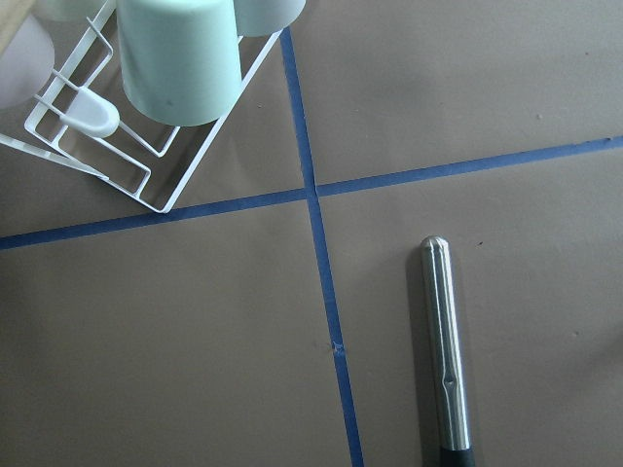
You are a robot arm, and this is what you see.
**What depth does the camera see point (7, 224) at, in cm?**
36.9 cm

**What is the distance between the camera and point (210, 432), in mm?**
375 mm

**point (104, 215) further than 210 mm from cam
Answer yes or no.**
yes

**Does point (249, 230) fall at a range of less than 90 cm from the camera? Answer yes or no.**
yes

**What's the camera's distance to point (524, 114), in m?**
0.390 m

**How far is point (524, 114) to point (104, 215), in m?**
0.364 m

